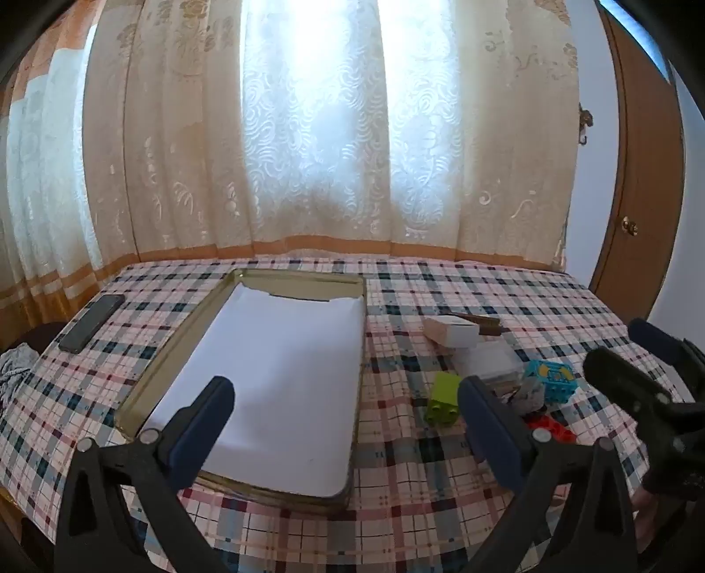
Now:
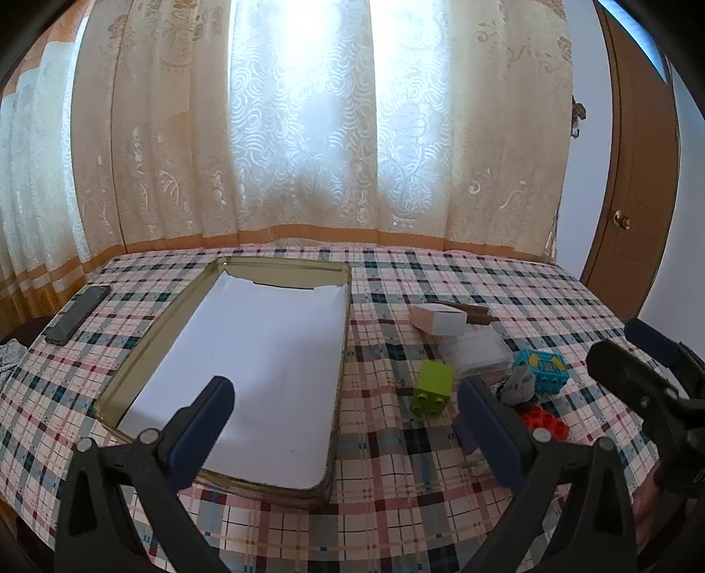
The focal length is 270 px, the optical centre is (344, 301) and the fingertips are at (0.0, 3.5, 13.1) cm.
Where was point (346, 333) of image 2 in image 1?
[363, 344]
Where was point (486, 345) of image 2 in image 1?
[497, 356]
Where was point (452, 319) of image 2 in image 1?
[465, 332]
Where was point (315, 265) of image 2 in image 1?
[331, 277]
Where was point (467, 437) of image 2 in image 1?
[473, 442]
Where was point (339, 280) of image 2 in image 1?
[354, 293]
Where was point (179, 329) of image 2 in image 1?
[197, 340]
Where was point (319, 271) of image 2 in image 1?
[335, 283]
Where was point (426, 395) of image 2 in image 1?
[440, 405]
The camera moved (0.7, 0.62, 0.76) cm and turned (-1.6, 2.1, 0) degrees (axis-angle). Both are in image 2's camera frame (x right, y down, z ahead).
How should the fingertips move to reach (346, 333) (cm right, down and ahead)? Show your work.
Match in image 1: (363, 344)
Lens distortion: small
Without the rotation = (363, 344) rotated by (1.6, -2.1, 0) degrees = (353, 336)
Parallax in x = 353 - 346 = 7 px, too small to triangulate
Depth by eye ≈ 24.2 cm
Right of the camera = (x - centre x) · depth / focal length = (346 - 344) · 24.2 / 270 = 0.2 cm
Down from the camera = (y - centre y) · depth / focal length = (333 - 301) · 24.2 / 270 = 2.9 cm
From the fingertips = (right, down, depth) - fingertips = (0.2, 2.9, 24.2) - (0.0, 3.5, 13.1) = (0.2, -0.6, 11.1) cm
Between the fingers? no
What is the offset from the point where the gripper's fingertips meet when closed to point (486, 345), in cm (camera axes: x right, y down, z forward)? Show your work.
Match in image 1: (497, 356)
Lens distortion: too large to triangulate
Depth by eye ≈ 27.2 cm
Right of the camera ≈ 16.0 cm
Down from the camera ≈ 5.0 cm
From the fingertips = (right, down, depth) - fingertips = (16.0, 5.0, 27.2) - (0.0, 3.5, 13.1) = (16.0, 1.5, 14.1) cm
Between the fingers? no
